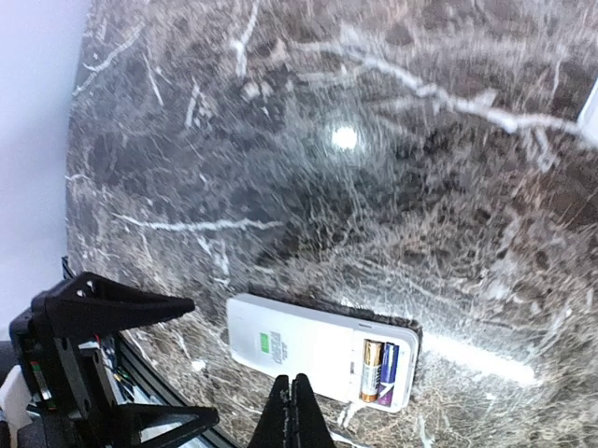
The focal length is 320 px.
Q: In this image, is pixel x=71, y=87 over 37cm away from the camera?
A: Yes.
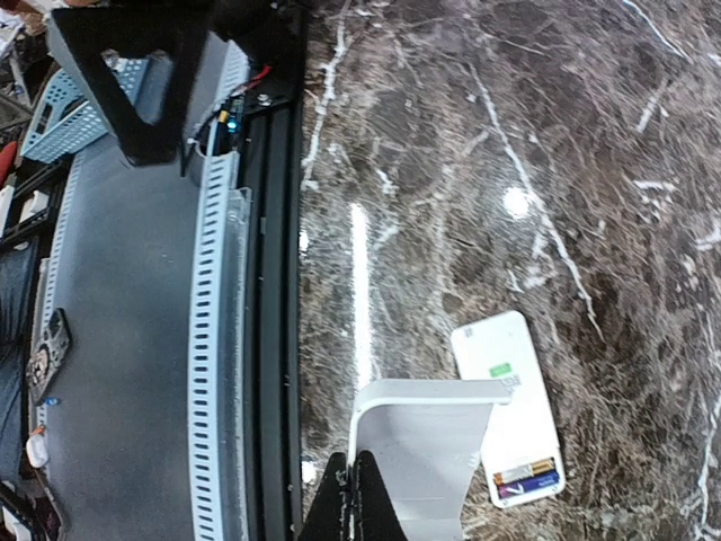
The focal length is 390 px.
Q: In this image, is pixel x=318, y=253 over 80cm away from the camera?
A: No.
